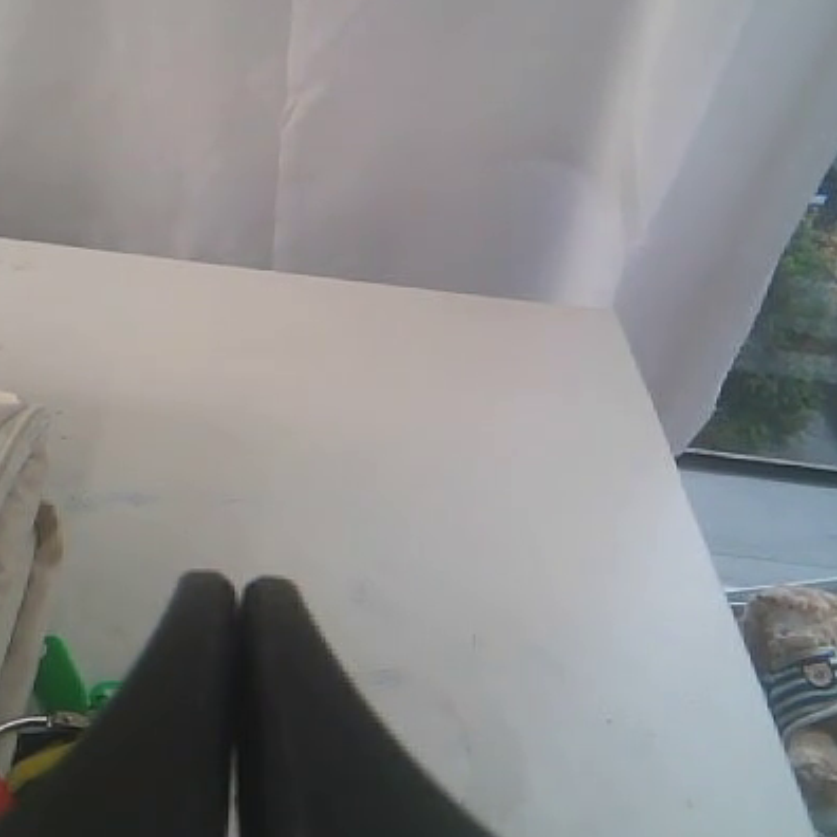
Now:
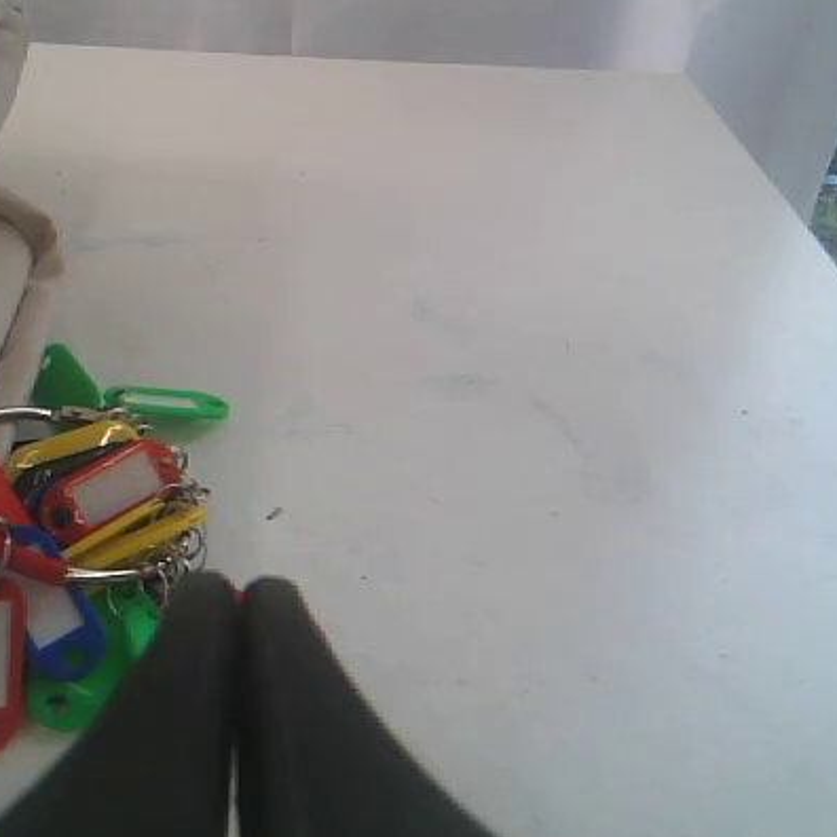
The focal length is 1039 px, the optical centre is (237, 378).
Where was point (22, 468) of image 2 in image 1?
[21, 781]
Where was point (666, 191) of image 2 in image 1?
[578, 460]
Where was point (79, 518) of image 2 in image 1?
hidden
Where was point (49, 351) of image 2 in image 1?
[47, 643]
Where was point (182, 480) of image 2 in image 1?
hidden
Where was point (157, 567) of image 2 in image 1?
out of view
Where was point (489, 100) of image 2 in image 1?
[438, 337]
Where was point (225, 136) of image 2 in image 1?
[205, 371]
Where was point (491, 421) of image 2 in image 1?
[404, 722]
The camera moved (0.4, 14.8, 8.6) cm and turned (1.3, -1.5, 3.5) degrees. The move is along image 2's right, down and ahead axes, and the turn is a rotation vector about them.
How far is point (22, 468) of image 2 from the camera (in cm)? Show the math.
Match in image 1: (21, 781)
Lens distortion: small
Corrected for the turn = (21, 781) rotated by (-1.3, 1.5, -3.5) degrees = (73, 818)
Disparity in y = 818 − 468 = 350 px
Pixels from centre = 818 − 378 = 440 px
Depth = (focal length × move down − pixels from centre × move ahead) / disparity = (1039 × 14.8 − 440 × 8.6) / 350 = (15377.2 − 3784) / 350 = 11593.2 / 350 = 33.1 cm
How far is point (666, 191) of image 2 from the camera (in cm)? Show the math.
Match in image 1: (578, 460)
Lens distortion: small
Corrected for the turn = (578, 460) rotated by (-1.3, 1.5, -3.5) degrees = (614, 463)
Disparity in y = 463 − 191 = 272 px
Pixels from centre = 463 − 378 = 85 px
Depth = (focal length × move down − pixels from centre × move ahead) / disparity = (1039 × 14.8 − 85 × 8.6) / 272 = (15377.2 − 731) / 272 = 14646.2 / 272 = 53.8 cm
